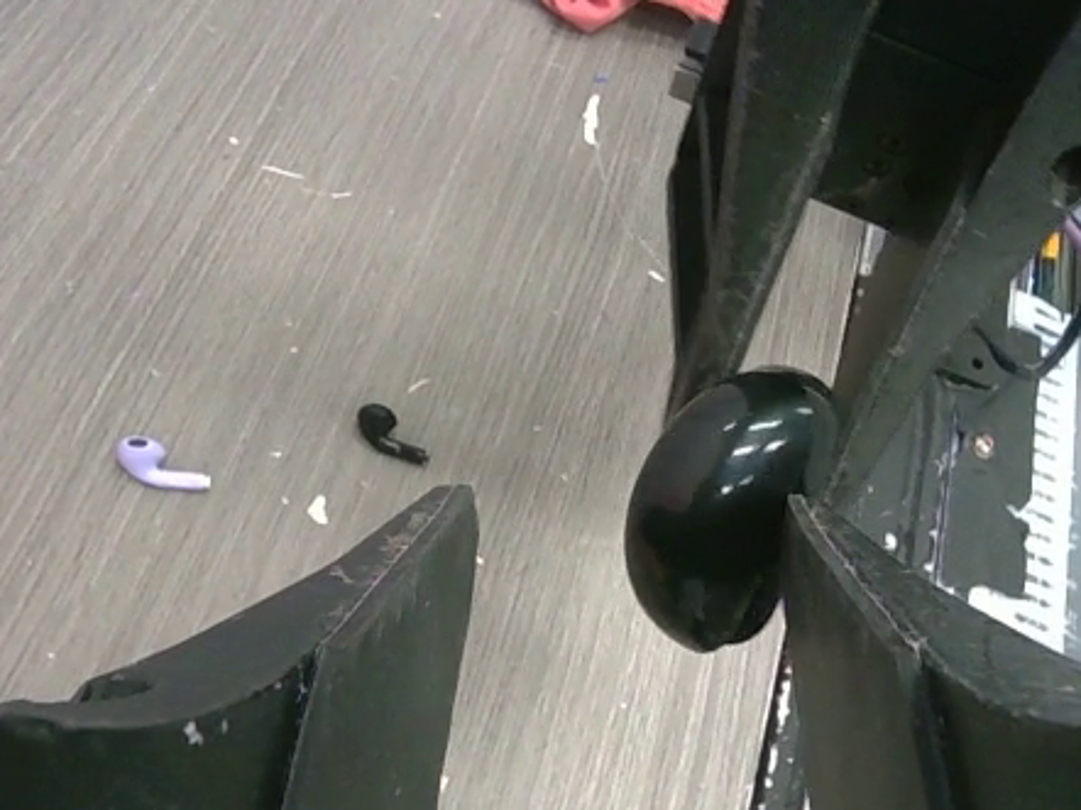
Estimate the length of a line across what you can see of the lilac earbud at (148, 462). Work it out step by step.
Actual size ≈ 2.9 cm
Edge pixels: (118, 441), (188, 490)
Apparent size = √((188 - 118)² + (490 - 441)²) = 85 px
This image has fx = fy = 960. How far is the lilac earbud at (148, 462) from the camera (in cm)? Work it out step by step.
Distance = focal length × actual size / apparent size = 960 × 2.9 / 85 = 32.8 cm
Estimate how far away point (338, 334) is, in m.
0.389
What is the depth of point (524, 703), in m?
0.353
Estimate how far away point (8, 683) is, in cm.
30.7
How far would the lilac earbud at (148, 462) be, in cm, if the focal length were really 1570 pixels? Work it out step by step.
Distance = focal length × actual size / apparent size = 1570 × 2.9 / 85 = 53.6 cm
